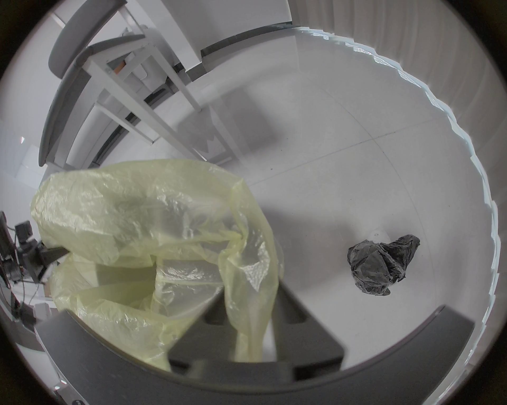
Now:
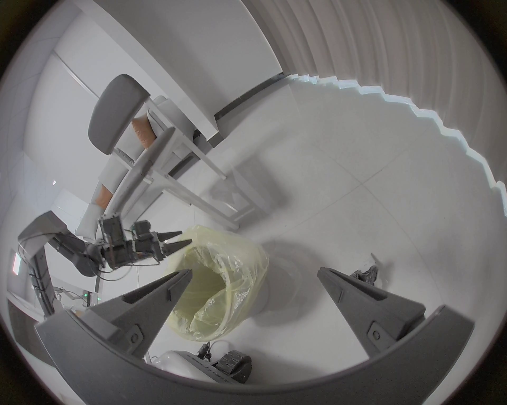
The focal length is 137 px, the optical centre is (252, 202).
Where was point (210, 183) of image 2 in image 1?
[183, 115]
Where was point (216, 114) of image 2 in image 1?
[203, 50]
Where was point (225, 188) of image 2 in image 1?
[199, 121]
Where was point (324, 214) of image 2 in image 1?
[325, 161]
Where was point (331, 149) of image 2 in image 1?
[338, 96]
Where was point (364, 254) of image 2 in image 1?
[371, 221]
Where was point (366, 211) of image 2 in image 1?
[376, 169]
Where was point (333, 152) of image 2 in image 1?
[341, 99]
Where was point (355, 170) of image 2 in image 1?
[366, 123]
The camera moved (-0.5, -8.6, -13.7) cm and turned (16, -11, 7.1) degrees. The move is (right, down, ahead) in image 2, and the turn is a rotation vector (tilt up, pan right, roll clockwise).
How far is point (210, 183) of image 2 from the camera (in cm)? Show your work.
Match in image 1: (183, 115)
Lens distortion: too large to triangulate
Depth by eye ≈ 90.9 cm
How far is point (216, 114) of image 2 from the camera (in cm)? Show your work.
Match in image 1: (203, 50)
Lens distortion: too large to triangulate
Depth by eye ≈ 157.8 cm
